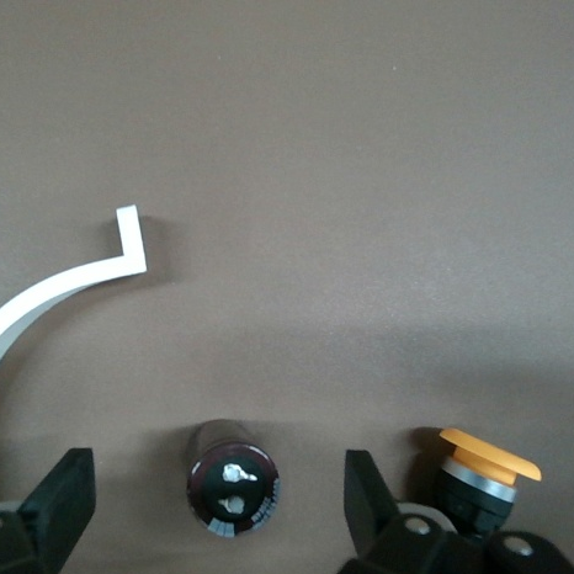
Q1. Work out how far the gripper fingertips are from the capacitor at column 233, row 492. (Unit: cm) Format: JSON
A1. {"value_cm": 1.7}

